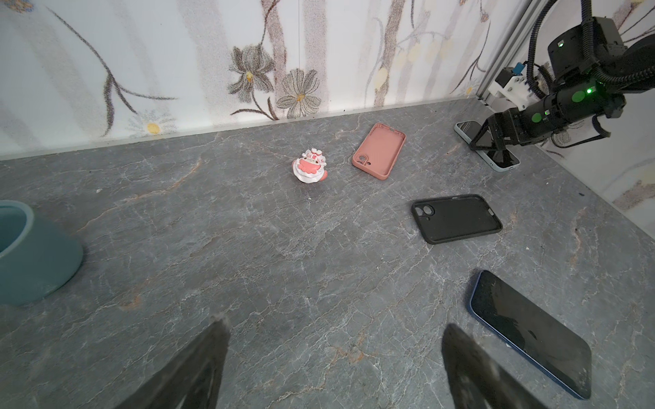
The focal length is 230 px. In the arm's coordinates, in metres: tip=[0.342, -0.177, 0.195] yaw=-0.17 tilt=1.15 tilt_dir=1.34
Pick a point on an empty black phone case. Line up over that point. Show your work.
Empty black phone case: pixel (457, 219)
Going straight down, the gripper lands at: (307, 375)
Gap right in the image ≈ 0.240 m
Gap up in the image ≈ 0.202 m
Image right, in the arm's axes = (cos(yaw), sin(yaw)) = (cos(-0.17), sin(-0.17)) = (0.986, -0.169)
Image up, in the arm's axes = (-sin(yaw), cos(yaw)) = (0.169, 0.986)
Move = gap right × image right + gap up × image up = 0.240 × (0.986, -0.169) + 0.202 × (0.169, 0.986) = (0.271, 0.159) m
Target = tip + move = (0.342, -0.177) + (0.271, 0.159) = (0.613, -0.018) m
Length of the move = √(0.271² + 0.159²) = 0.314 m
Lined up to begin with (within 0.02 m)? 0.314 ≥ 0.02, so no
